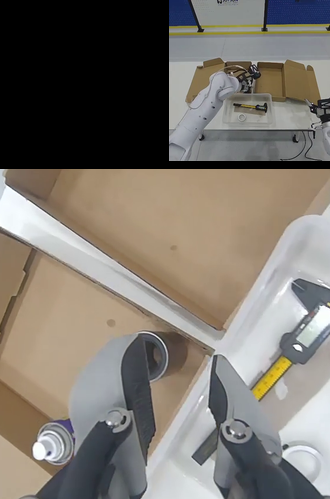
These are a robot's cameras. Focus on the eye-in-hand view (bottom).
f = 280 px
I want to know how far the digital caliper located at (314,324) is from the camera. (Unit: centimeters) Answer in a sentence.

Seen from the camera, the digital caliper located at (314,324) lies at a depth of 27.4 centimeters.

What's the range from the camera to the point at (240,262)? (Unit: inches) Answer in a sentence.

Relative to the camera, the point at (240,262) sits at a depth of 12.3 inches.

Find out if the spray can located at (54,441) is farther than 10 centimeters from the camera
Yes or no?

yes

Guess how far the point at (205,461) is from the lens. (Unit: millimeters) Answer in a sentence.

Seen from the camera, the point at (205,461) lies at a depth of 313 millimeters.

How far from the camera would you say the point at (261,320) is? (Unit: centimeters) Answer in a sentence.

The camera sees the point at (261,320) at a depth of 30.2 centimeters.

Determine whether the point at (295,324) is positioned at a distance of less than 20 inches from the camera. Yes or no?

yes

